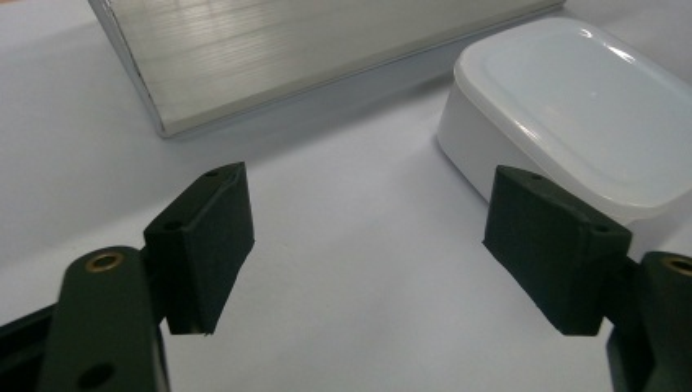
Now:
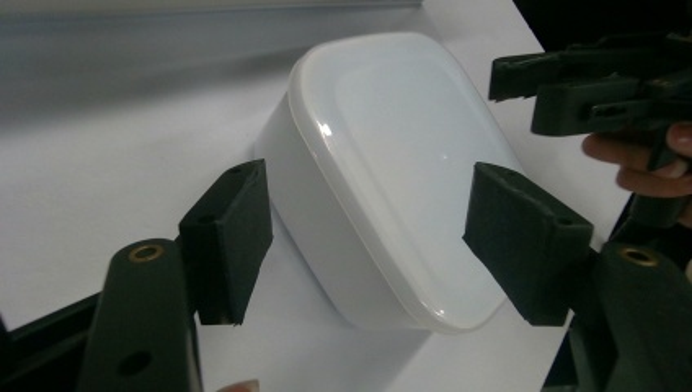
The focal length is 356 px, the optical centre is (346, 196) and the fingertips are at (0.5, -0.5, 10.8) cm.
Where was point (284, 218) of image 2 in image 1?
[468, 175]
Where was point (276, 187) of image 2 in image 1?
[457, 151]
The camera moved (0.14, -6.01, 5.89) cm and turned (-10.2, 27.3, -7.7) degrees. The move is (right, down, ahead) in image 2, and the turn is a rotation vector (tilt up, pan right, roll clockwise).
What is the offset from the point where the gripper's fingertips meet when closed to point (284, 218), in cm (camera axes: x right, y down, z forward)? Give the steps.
Same point in image 1: (468, 175)
Lens distortion: small
Without the rotation = (468, 175) rotated by (10.2, -27.3, 7.7) degrees = (300, 116)
Disparity in y = 116 - 218 = -102 px
Pixels from centre = 116 - 196 = -80 px
Depth = (focal length * move down - pixels from centre * move ahead) / disparity = (356 * (-6.01) - (-80) * 5.89) / (-102) = (-2139.56 - (-471.2)) / (-102) = -1668.36 / (-102) = 16.4 cm
Right of the camera = (x - centre x) * depth / focal length = (284 - 346) * 16.4 / 356 = -2.9 cm
Down from the camera = (y - centre y) * depth / focal length = (218 - 196) * 16.4 / 356 = 1.0 cm
Offset = (right, down, depth) - fingertips = (-2.9, 1.0, 16.4) - (0.5, -0.5, 10.8) = (-3.4, 1.5, 5.6) cm
Between the fingers? no
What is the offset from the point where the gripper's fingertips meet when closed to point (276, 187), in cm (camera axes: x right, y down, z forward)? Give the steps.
Same point in image 1: (457, 151)
Lens distortion: small
Without the rotation = (457, 151) rotated by (10.2, -27.3, 7.7) degrees = (294, 90)
Disparity in y = 90 - 187 = -97 px
Pixels from centre = 90 - 196 = -106 px
Depth = (focal length * move down - pixels from centre * move ahead) / disparity = (356 * (-6.01) - (-106) * 5.89) / (-97) = (-2139.56 - (-624.34)) / (-97) = -1515.22 / (-97) = 15.6 cm
Right of the camera = (x - centre x) * depth / focal length = (276 - 346) * 15.6 / 356 = -3.1 cm
Down from the camera = (y - centre y) * depth / focal length = (187 - 196) * 15.6 / 356 = -0.4 cm
Offset = (right, down, depth) - fingertips = (-3.1, -0.4, 15.6) - (0.5, -0.5, 10.8) = (-3.6, 0.1, 4.8) cm
Between the fingers? no
